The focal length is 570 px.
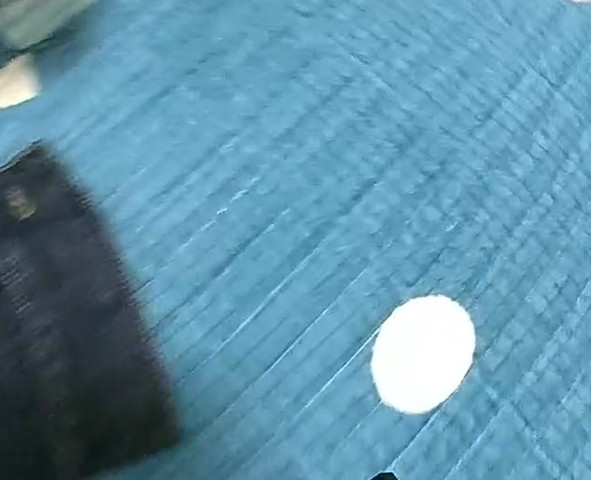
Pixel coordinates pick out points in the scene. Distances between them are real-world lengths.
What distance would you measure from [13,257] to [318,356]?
11.9 cm

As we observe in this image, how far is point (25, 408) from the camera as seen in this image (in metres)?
0.176

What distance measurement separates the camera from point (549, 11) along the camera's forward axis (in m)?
0.269

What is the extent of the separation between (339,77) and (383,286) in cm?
9.5

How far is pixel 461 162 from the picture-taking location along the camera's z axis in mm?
229

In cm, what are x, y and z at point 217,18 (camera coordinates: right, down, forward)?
(-3.1, -10.5, 25.4)

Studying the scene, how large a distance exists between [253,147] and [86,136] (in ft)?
0.231

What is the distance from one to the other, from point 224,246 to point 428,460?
0.344 ft

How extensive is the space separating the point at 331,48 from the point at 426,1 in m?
0.062

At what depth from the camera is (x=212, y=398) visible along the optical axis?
0.187 m

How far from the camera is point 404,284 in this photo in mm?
206

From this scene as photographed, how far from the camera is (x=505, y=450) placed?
0.183 metres

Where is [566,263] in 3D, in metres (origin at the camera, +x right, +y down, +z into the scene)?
(0.111, 0.005, 0.213)

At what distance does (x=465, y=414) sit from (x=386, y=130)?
0.115m

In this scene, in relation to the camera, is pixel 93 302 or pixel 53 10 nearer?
pixel 93 302

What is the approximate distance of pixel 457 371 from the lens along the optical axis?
0.193m

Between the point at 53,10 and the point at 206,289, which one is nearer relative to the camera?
the point at 206,289

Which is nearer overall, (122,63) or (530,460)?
(530,460)

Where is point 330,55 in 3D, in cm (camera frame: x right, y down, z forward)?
(1.9, -8.2, 24.8)

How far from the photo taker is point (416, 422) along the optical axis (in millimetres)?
186

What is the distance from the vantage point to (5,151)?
0.223m
